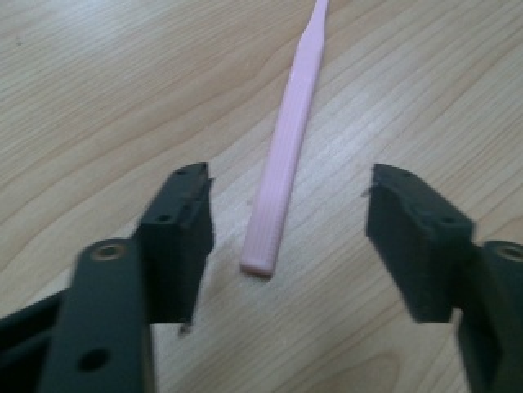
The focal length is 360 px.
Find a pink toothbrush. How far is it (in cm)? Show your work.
Location: (286, 154)
Edge pixels: (273, 134), (302, 140)
Apparent size = sqrt((302 - 273)^2 + (140 - 134)^2) = 30 px
Actual size ≈ 1.2 cm
Distance = focal length * actual size / apparent size = 360 * 1.2 / 30 = 14.4 cm
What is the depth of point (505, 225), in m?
0.142
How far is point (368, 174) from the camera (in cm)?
14.8
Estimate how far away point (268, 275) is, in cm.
13.1
